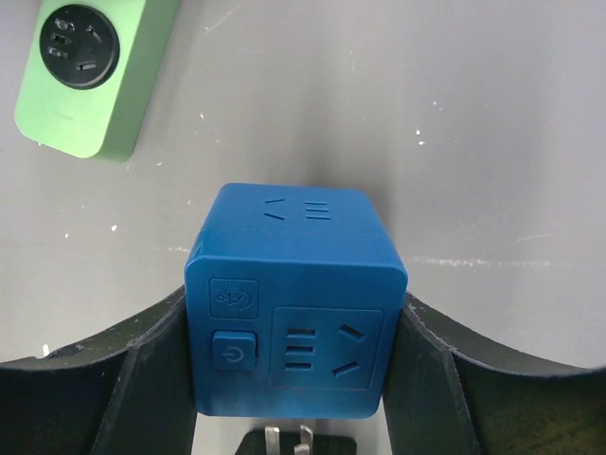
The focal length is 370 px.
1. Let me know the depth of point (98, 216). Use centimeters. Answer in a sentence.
It's roughly 20.9 cm from the lens.
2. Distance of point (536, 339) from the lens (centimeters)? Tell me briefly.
Close to 17.3 cm.
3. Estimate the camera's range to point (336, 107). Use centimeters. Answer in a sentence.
Point (336, 107) sits about 18.2 cm away.
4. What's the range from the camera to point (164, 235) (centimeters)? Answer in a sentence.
It's about 20.2 cm away.
